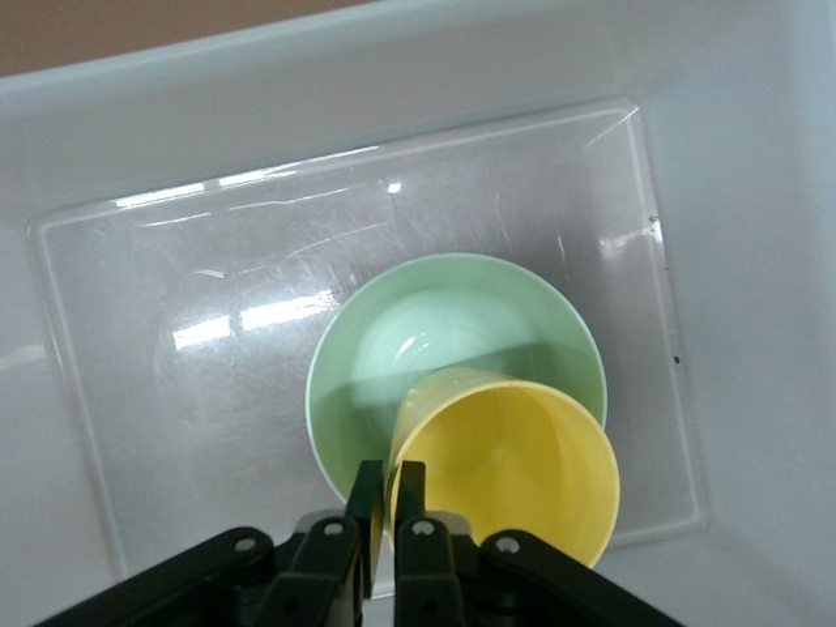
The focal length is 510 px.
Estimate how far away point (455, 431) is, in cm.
23.5
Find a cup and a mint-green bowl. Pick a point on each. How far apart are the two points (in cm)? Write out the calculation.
Cup: pixel (515, 453), depth ~ 22.1 cm
Mint-green bowl: pixel (436, 312), depth ~ 25.1 cm
Difference across the image ~ 7.1 cm
Depth difference = 25.1 - 22.1 = 3.0 cm
Total distance = sqrt(difference across the image**2 + depth difference**2) = sqrt(7.1**2 + 3.0**2) = 7.7 cm
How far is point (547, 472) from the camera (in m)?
0.20
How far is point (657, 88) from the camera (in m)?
0.23
